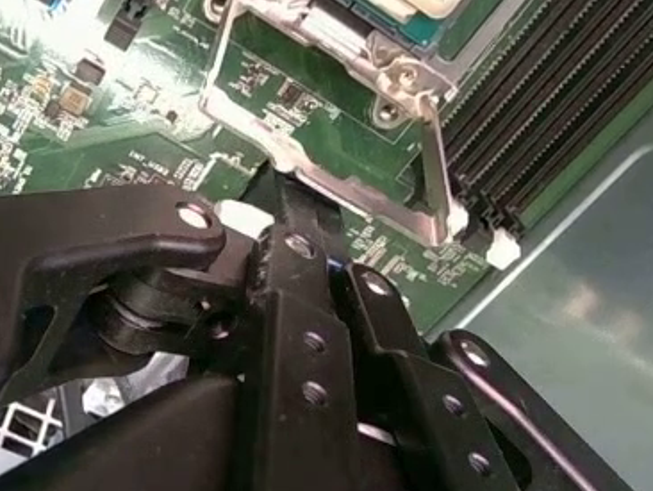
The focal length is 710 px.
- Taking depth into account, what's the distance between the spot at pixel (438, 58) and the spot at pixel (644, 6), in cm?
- 5.5 cm
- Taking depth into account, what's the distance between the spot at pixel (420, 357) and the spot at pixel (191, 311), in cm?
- 3.6 cm
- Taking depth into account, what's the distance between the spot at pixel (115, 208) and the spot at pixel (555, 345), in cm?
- 14.2 cm
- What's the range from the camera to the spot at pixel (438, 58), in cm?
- 19.4 cm
